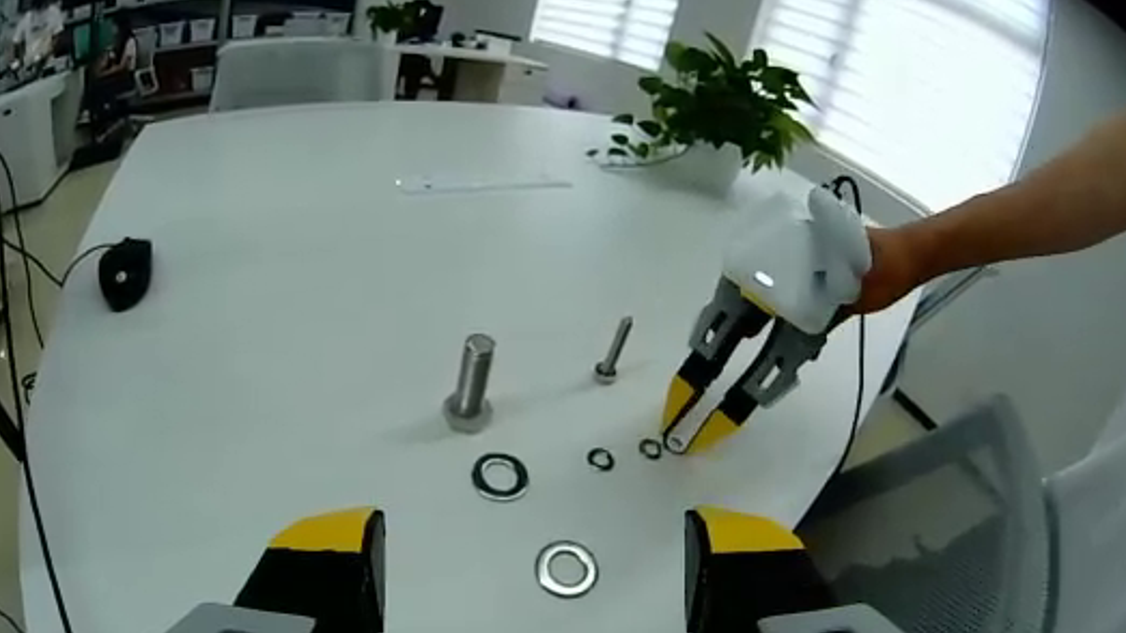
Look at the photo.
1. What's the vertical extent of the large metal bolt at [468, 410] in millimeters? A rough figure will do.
around 67 mm
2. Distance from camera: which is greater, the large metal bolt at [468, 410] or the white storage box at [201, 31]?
the white storage box
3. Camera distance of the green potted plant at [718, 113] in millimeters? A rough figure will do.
around 865 mm
